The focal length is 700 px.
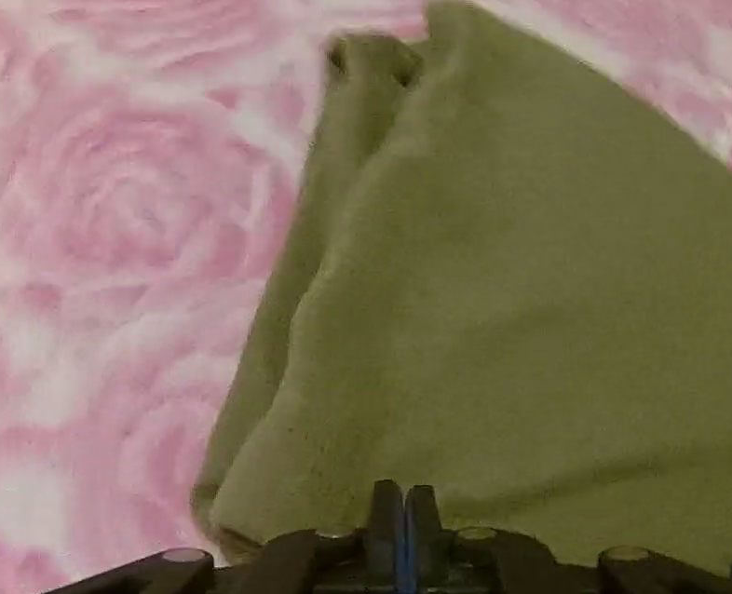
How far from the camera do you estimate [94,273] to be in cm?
22.5

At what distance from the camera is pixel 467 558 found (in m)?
0.103

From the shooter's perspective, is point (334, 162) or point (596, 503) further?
point (334, 162)

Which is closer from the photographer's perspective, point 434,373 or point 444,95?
point 434,373

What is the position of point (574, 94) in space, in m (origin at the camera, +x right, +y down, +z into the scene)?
(0.078, -0.078, 0.249)

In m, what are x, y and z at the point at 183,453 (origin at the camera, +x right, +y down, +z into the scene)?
(-0.055, 0.046, 0.199)

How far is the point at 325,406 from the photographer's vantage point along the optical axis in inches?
7.49

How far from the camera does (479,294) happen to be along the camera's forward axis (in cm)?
20.8

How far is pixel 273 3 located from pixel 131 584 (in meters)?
0.286

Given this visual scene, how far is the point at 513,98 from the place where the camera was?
0.245 m

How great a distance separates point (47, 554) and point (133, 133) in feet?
0.521

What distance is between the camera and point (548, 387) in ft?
0.662

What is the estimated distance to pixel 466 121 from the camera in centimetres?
23.7

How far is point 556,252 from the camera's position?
0.218 metres

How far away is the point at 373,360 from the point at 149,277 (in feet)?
0.276

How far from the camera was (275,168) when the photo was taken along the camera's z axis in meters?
0.258

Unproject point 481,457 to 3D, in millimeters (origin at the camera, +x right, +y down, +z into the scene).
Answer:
(32, 45, 189)

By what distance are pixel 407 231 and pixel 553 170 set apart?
0.060 metres

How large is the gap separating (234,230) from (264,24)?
11.7cm

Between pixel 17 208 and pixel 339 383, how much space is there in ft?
0.459
